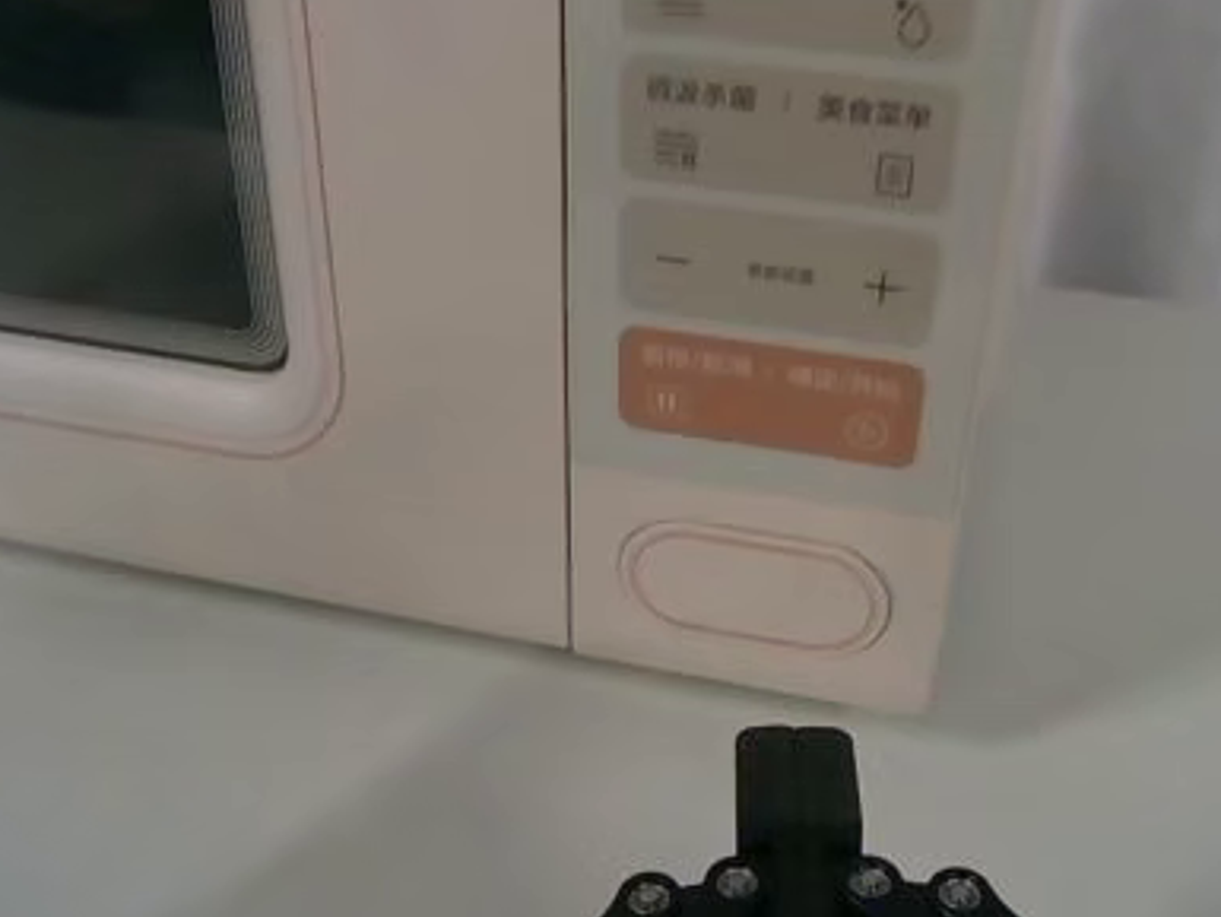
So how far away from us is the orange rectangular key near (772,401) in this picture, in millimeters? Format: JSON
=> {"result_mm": 241}
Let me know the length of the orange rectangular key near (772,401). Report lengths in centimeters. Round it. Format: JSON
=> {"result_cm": 6}
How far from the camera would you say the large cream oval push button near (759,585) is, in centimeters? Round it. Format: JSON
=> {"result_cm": 26}
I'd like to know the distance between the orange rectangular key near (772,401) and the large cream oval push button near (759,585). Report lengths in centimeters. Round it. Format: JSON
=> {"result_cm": 5}
